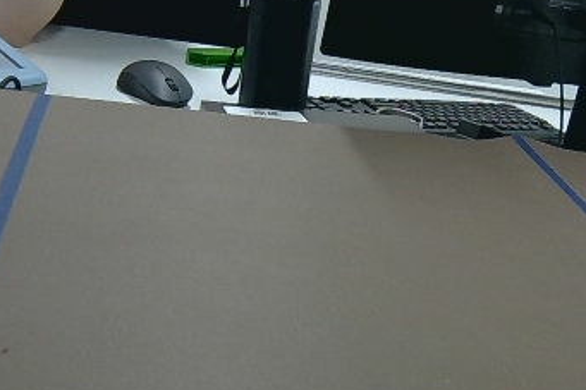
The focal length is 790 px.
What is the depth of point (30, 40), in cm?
108.0
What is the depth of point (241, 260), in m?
0.423
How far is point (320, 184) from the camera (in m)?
0.545
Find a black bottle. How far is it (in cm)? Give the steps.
Location: (282, 24)
Edge pixels: (248, 20), (314, 28)
Size in pixels = √((314 - 248)² + (28 - 20)²) = 66 px
Physical size ≈ 6.6 cm
Distance = focal length × physical size / size in pixels = 790 × 6.6 / 66 = 79.0 cm
